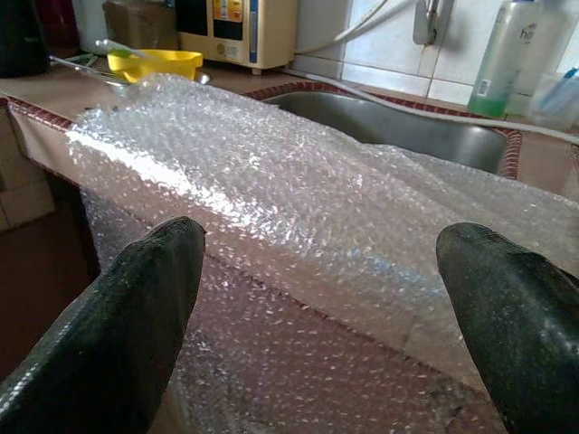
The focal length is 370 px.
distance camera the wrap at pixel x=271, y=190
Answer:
10.7 in.
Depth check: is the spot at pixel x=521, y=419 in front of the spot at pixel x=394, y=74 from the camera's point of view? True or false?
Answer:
True.
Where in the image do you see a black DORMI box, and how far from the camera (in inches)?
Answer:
The camera can't see the black DORMI box from here.
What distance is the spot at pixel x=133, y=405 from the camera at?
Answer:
2.4 in.
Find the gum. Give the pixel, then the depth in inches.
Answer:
I can't tell, because I don't see any gum.
